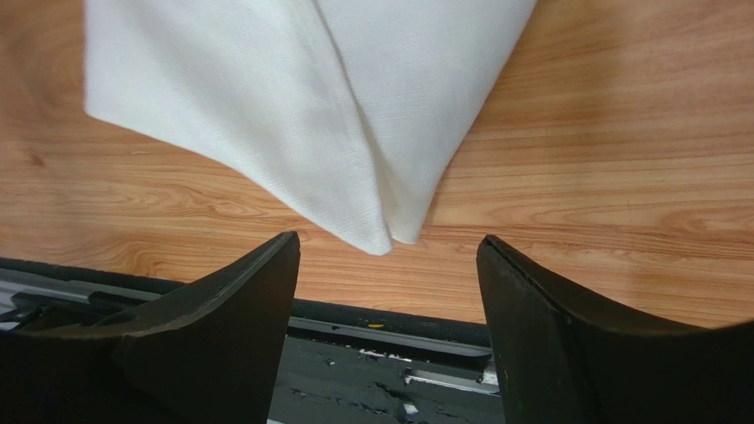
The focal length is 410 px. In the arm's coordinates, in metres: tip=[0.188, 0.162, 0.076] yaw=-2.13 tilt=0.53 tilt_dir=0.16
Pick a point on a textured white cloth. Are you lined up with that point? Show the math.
Textured white cloth: at (309, 73)
Spot straight below the gripper: (435, 170)
Offset right in the image ≈ -0.065 m
Offset up in the image ≈ 0.044 m
Image right, in the arm's axes = (cos(yaw), sin(yaw)) = (cos(-2.13), sin(-2.13)) = (-0.531, -0.848)
Image up, in the arm's axes = (-sin(yaw), cos(yaw)) = (0.848, -0.531)
Move = offset right * image right + offset up * image up = -0.065 * (-0.531, -0.848) + 0.044 * (0.848, -0.531) = (0.072, 0.032) m
Goal = tip + move = (0.188, 0.162) + (0.072, 0.032) = (0.260, 0.194) m
Distance to move = sqrt(0.072^2 + 0.032^2) = 0.079 m
Lined up (within 0.02 m)? 0.079 >= 0.02, so no
